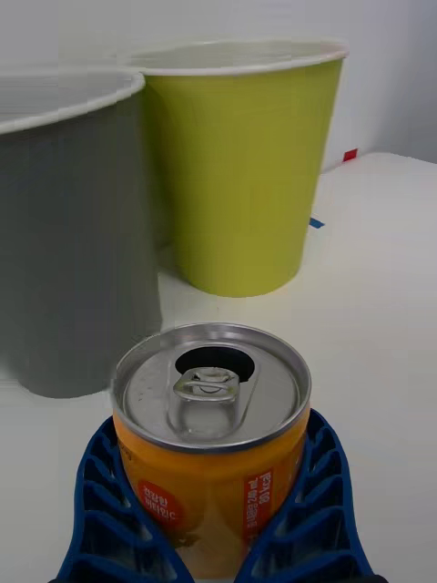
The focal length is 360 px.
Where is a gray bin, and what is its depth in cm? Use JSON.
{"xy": [77, 264], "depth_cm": 23.8}
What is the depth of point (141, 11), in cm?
35.8
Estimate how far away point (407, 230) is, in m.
0.493
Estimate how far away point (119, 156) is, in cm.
22.4
